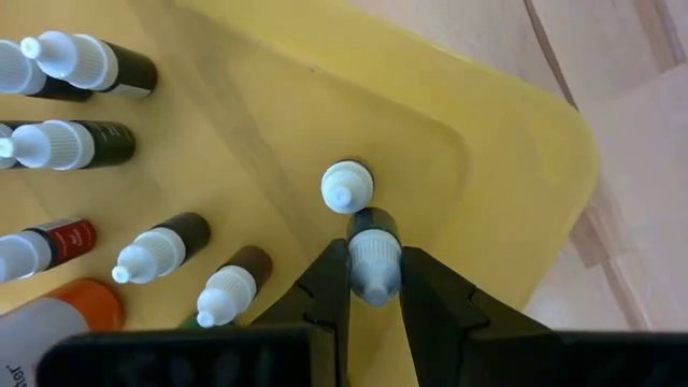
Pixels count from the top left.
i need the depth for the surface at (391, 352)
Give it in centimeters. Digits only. 16.5
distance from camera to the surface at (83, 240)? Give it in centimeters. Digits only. 15.4
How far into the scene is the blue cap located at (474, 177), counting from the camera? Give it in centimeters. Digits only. not in frame
